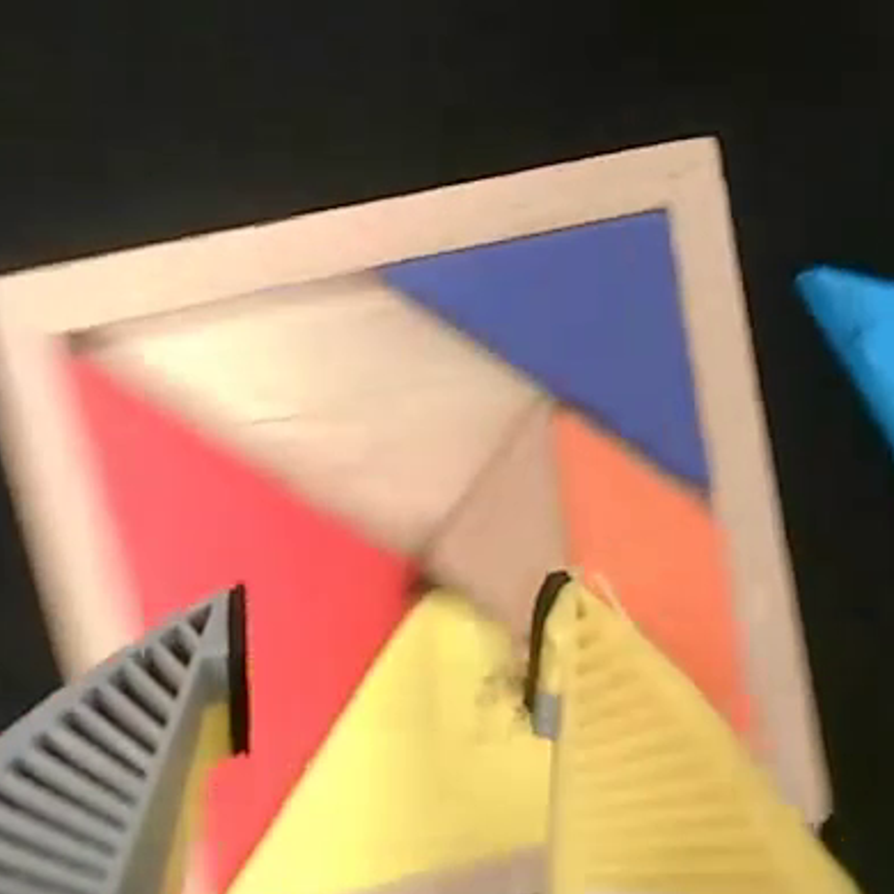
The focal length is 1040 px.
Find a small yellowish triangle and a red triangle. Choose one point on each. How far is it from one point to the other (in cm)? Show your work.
Small yellowish triangle: pixel (427, 778), depth ~ 18.2 cm
Red triangle: pixel (207, 526), depth ~ 17.4 cm
Offset across the image ~ 5.8 cm
Depth offset = 18.2 - 17.4 = 0.8 cm
Total distance = sqrt(offset across the image**2 + depth offset**2) = sqrt(5.8**2 + 0.8**2) = 5.9 cm
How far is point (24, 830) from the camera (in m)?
0.088
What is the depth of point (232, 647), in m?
0.118
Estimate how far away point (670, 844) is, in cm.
8.7
